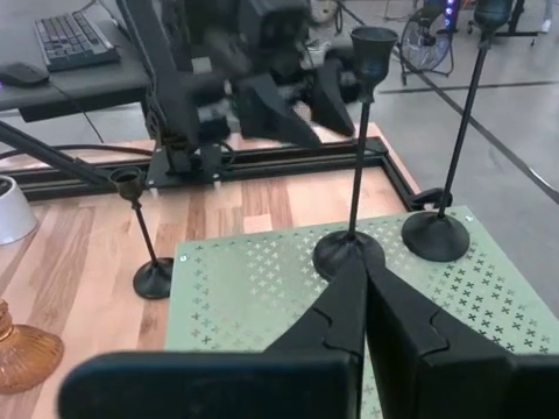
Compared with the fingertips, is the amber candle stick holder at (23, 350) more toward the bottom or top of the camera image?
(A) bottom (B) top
(A)
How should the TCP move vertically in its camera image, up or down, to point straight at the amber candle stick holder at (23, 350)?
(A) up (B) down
(B)
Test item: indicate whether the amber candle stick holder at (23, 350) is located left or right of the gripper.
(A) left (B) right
(A)
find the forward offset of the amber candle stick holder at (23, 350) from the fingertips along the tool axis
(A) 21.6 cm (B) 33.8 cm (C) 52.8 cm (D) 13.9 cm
(A)
